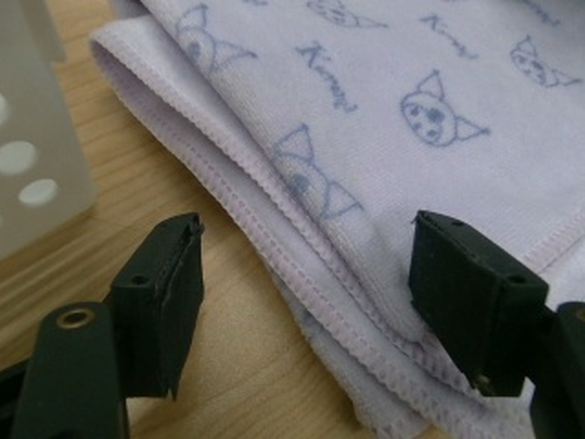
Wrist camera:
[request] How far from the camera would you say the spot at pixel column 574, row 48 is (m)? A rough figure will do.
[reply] Around 0.16 metres
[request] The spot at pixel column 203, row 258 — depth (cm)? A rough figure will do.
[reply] Around 12 centimetres
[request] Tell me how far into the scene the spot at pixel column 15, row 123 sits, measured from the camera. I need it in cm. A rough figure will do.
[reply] Around 8 centimetres
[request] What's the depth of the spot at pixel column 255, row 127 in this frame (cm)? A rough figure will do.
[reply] Around 9 centimetres
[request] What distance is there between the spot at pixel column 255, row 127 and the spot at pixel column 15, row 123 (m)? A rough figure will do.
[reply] Around 0.05 metres
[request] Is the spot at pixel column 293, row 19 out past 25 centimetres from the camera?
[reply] Nope
